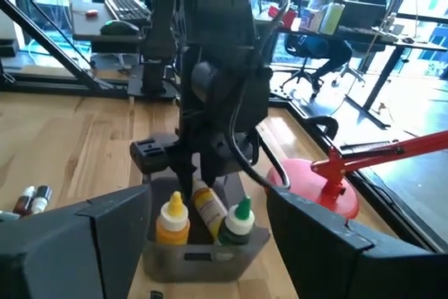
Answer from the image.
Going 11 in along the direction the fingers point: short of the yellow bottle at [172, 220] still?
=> no
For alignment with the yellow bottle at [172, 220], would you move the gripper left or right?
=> left
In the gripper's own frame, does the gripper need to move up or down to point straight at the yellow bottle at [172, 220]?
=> down
